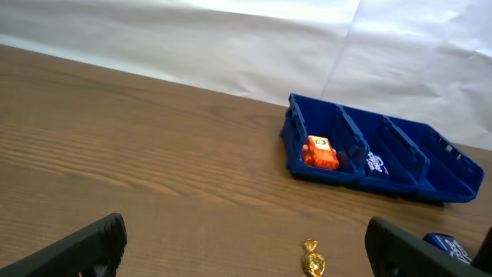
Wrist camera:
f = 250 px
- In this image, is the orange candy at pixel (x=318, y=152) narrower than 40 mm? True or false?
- false
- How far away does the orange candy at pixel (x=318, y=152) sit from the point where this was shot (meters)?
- 0.392 m
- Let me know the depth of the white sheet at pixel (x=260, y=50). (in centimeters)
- 58.2 cm
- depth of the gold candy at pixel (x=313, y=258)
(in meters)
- 0.272 m
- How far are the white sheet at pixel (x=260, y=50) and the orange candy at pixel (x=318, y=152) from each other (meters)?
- 0.307 m
